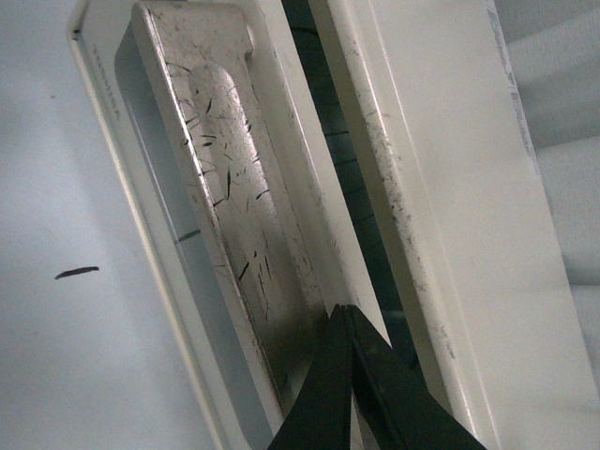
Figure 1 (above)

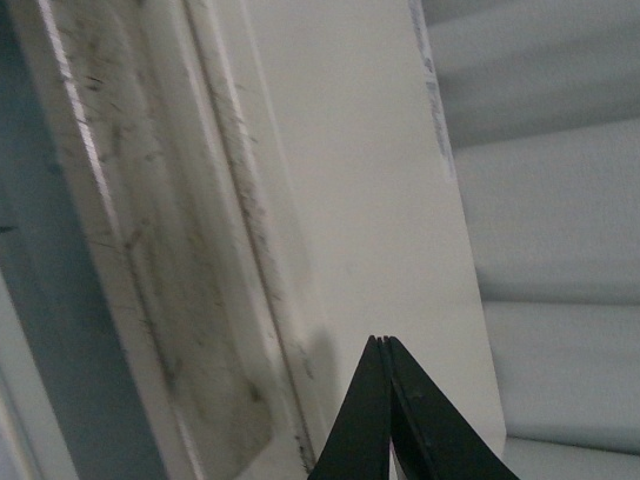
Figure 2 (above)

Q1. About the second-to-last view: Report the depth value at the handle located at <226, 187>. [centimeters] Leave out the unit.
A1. 8.8

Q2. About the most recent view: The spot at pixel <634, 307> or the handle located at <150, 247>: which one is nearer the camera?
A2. handle located at <150, 247>

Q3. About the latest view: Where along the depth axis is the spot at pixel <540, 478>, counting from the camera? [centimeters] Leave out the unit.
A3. 29.6

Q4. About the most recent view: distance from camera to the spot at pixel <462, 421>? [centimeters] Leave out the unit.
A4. 7.3

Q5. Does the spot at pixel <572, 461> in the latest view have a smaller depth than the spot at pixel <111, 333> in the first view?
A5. No

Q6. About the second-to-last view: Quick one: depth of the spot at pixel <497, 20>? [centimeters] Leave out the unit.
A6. 23.9

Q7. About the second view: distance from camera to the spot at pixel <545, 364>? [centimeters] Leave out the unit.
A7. 28.9

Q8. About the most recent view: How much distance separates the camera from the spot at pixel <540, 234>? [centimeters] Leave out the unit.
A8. 26.5

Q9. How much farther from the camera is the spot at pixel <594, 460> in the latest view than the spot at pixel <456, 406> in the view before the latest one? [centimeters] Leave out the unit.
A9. 17.4

